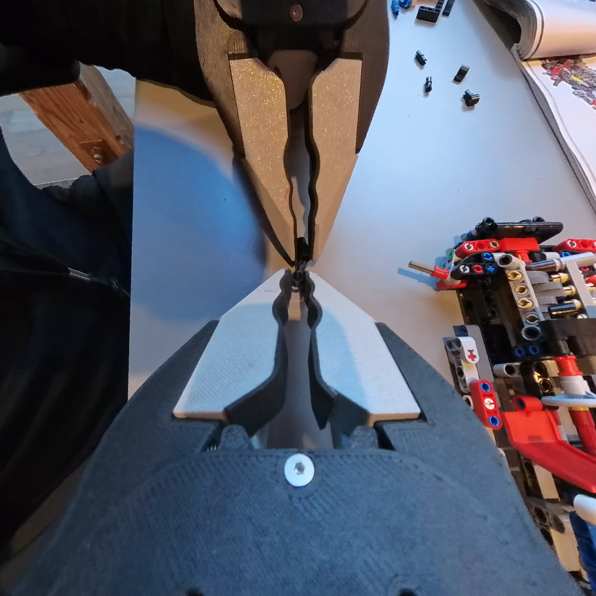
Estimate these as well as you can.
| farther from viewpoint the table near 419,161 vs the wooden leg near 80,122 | wooden leg |
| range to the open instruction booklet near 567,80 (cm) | 23.9 |
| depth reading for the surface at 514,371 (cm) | 13.4 |
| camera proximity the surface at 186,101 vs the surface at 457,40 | surface at 186,101 |
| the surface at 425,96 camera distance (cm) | 23.7 |
